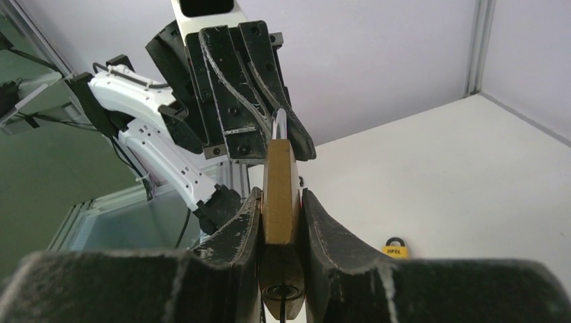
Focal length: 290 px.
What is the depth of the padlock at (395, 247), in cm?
53.2
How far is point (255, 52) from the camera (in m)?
0.21
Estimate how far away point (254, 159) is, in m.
0.22
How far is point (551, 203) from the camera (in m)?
0.53
